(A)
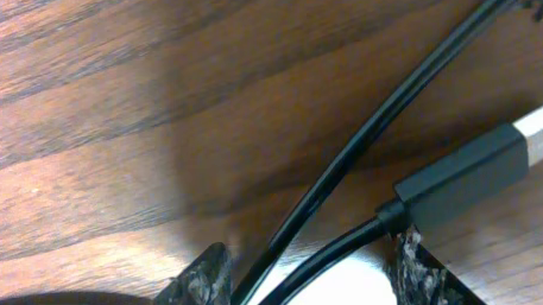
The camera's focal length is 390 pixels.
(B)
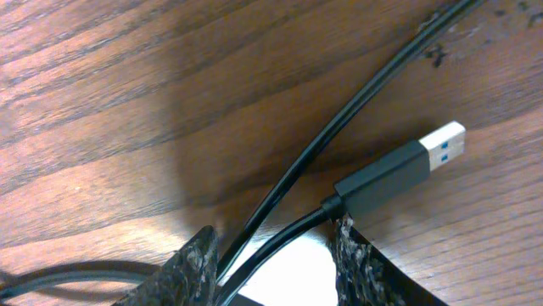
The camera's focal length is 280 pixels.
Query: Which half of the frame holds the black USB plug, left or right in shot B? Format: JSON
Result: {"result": "right"}
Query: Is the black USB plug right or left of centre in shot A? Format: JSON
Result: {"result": "right"}
